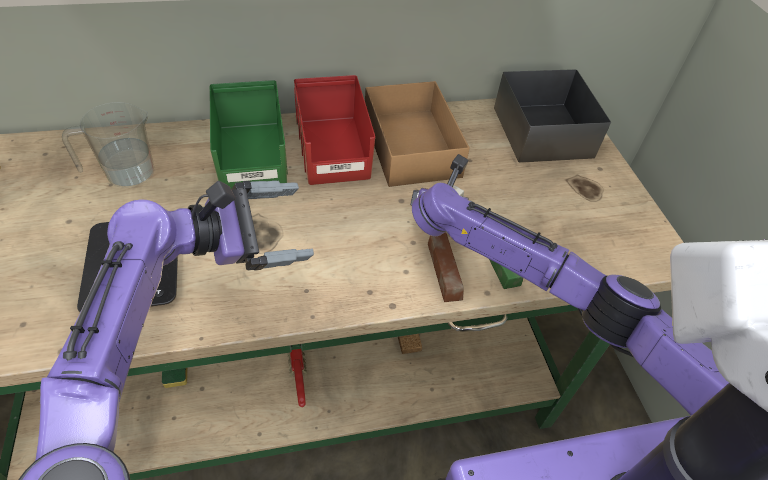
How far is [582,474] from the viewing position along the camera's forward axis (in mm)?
557

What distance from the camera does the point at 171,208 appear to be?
119.8 centimetres

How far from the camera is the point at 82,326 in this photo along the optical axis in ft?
1.971

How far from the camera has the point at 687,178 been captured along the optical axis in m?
1.617

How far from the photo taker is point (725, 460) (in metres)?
0.393

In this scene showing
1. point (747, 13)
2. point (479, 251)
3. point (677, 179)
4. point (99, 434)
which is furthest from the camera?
point (677, 179)

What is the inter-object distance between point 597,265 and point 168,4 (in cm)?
104.1

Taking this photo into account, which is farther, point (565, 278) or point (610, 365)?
point (610, 365)

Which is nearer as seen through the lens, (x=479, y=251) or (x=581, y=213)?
(x=479, y=251)

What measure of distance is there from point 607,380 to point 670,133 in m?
0.881

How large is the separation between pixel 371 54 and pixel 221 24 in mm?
349

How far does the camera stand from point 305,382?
1.663 meters

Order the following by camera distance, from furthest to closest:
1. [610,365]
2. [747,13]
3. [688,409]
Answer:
[610,365] > [747,13] > [688,409]

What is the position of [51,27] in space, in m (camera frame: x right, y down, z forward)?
(-0.684, -0.437, 1.163)

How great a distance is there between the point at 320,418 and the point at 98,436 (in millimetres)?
1112

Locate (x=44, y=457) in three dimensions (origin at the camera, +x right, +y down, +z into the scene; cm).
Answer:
(-29.8, 19.1, 49.7)

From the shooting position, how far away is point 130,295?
2.082 ft

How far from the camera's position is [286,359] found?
5.602ft

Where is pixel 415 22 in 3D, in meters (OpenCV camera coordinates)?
(0.074, -0.508, 1.320)

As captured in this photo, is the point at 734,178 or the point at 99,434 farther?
the point at 734,178

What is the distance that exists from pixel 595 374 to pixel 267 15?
1.603 m

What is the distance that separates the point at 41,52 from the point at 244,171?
1.637ft

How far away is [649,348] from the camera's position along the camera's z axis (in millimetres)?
793
